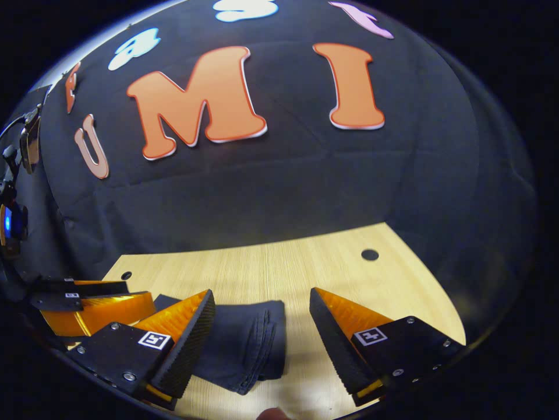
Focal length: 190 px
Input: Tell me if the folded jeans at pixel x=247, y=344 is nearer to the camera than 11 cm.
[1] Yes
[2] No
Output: 2
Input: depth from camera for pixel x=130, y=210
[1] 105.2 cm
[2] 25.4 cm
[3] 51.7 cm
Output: 3
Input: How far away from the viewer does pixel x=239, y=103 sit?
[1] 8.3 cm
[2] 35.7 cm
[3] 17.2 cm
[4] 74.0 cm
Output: 2
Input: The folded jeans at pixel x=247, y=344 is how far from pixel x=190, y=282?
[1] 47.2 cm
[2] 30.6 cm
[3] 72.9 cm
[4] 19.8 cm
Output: 2
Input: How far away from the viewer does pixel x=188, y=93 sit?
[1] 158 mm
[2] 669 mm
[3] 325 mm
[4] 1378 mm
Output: 3
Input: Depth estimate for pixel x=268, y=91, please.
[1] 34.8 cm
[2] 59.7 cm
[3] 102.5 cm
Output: 1
